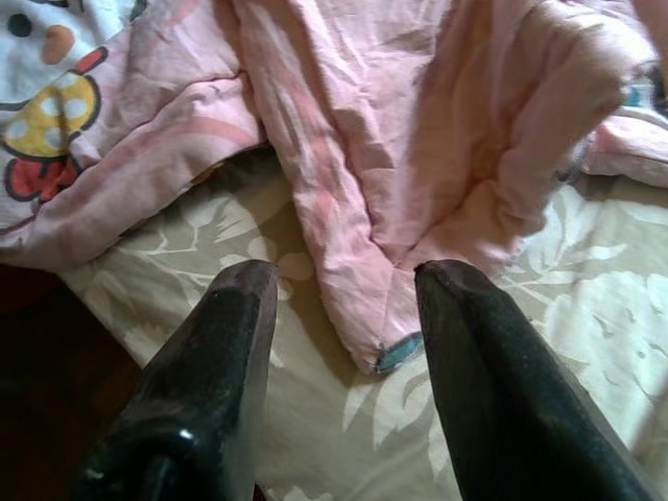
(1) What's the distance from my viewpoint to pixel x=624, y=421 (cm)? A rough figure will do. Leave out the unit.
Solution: 24
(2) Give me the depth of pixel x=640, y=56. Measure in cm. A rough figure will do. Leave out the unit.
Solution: 20
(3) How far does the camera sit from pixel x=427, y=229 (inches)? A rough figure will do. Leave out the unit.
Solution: 11
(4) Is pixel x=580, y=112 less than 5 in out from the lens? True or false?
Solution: false
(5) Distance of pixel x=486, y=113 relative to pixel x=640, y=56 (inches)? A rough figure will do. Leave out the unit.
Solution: 3
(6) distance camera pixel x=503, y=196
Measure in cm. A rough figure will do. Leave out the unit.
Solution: 26
